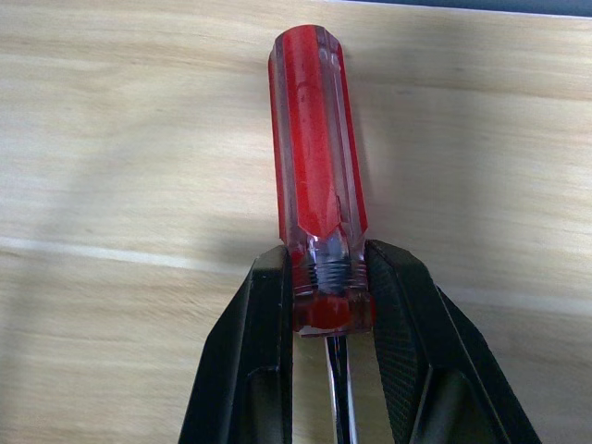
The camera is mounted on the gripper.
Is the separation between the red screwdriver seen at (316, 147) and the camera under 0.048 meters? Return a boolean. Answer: false
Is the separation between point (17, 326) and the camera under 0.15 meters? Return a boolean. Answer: true
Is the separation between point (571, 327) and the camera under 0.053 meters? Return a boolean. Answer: false
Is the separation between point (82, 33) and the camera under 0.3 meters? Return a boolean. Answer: true
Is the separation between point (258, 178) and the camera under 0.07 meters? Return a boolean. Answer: false
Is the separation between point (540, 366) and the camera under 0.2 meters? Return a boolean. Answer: true
